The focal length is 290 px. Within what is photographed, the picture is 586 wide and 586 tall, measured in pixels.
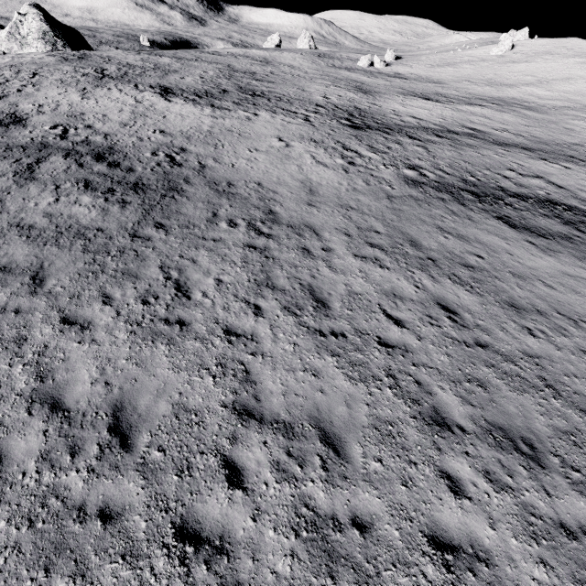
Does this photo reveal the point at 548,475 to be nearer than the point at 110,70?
Yes

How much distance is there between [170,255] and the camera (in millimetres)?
9852

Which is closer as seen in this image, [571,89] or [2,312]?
[2,312]

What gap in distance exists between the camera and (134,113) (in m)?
22.7

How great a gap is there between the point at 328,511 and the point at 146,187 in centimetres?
1410

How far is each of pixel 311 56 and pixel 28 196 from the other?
80874mm

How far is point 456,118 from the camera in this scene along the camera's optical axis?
3397cm

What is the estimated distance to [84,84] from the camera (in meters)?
28.3

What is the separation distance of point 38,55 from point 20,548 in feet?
190

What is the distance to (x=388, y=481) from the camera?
5461mm

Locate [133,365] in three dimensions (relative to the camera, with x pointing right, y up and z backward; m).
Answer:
(-3.65, -1.66, -6.70)

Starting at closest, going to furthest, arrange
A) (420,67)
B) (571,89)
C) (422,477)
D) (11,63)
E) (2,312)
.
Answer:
(422,477) < (2,312) < (11,63) < (571,89) < (420,67)

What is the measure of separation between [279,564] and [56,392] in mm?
5389

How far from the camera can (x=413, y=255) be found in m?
11.4

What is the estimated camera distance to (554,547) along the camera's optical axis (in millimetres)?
4965

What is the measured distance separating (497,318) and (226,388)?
840cm

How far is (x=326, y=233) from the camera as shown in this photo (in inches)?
472

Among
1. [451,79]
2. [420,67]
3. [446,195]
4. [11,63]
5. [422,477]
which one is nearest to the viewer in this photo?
[422,477]

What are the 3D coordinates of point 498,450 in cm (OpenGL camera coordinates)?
(428, -327, -609)

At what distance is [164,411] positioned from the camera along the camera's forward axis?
19.7ft

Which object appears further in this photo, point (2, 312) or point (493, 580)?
point (2, 312)

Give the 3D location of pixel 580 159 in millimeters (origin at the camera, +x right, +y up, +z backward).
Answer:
(25292, 11701, -25734)

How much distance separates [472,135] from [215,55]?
55.1 meters
